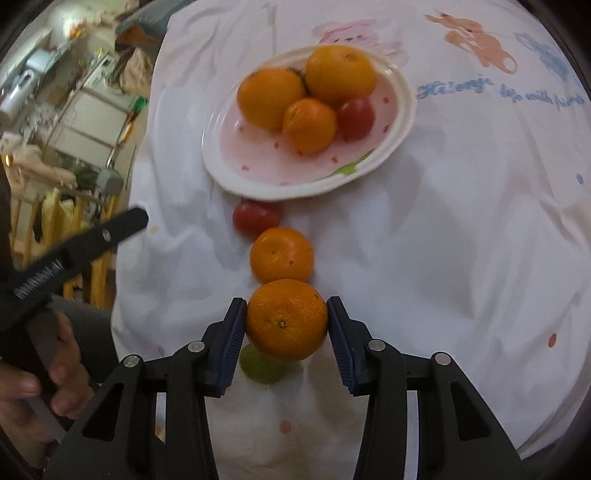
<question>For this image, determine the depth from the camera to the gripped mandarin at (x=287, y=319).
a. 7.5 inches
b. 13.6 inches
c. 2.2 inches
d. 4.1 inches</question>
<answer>d</answer>
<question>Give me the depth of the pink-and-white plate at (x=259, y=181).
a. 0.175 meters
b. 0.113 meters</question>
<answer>a</answer>
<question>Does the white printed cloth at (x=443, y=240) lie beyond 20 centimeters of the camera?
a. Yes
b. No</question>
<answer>b</answer>
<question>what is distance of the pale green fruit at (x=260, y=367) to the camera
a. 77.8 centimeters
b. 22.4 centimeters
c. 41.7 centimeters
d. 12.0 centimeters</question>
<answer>d</answer>
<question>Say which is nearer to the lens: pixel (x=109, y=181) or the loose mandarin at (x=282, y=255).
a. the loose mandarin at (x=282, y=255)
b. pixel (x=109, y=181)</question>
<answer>a</answer>
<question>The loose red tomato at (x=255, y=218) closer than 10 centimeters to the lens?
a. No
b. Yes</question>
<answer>a</answer>
